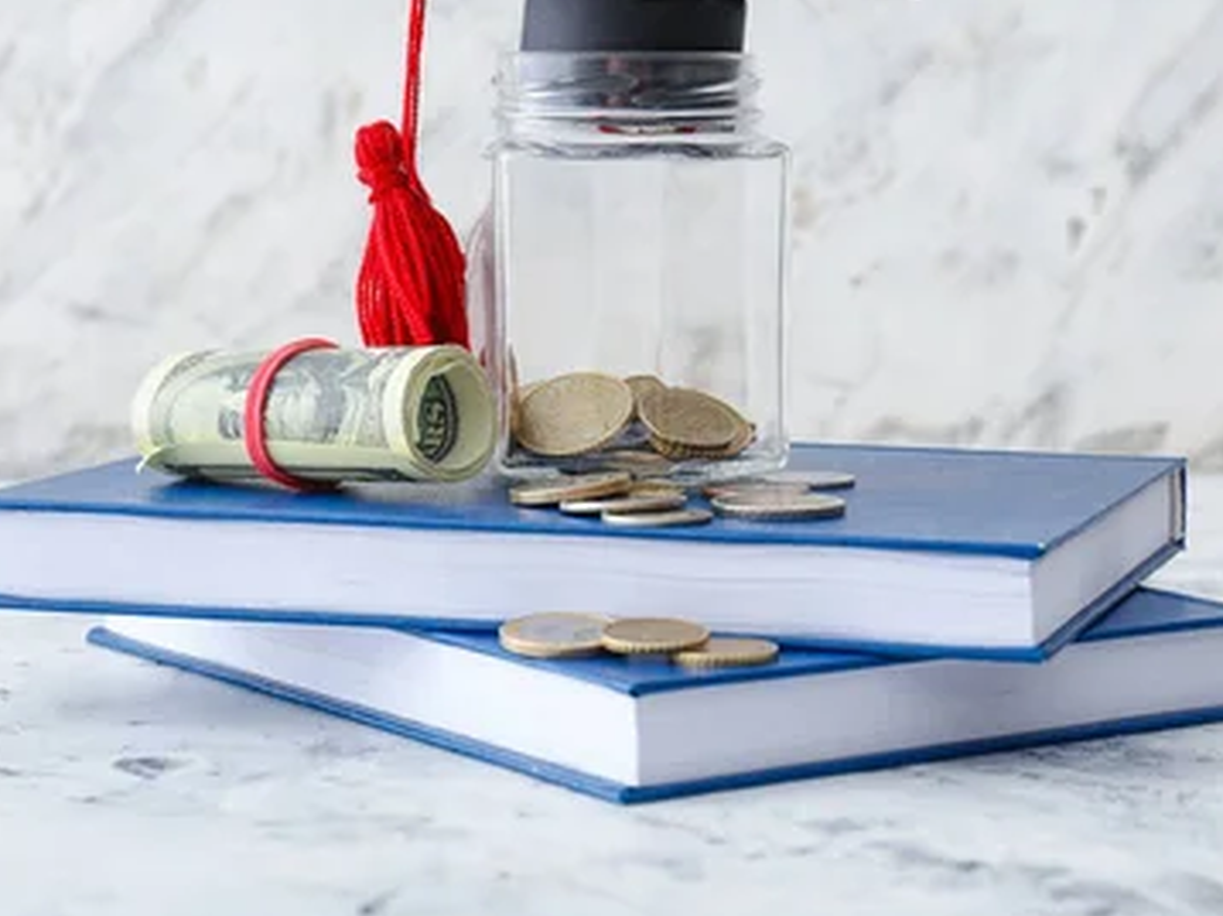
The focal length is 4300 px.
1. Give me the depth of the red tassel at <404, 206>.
0.846 m
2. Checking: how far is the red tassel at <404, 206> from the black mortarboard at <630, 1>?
0.068 m
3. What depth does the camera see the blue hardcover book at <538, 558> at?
0.754 m
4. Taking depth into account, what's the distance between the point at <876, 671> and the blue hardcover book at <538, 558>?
0.065 m
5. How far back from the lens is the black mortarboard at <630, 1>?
0.813 m
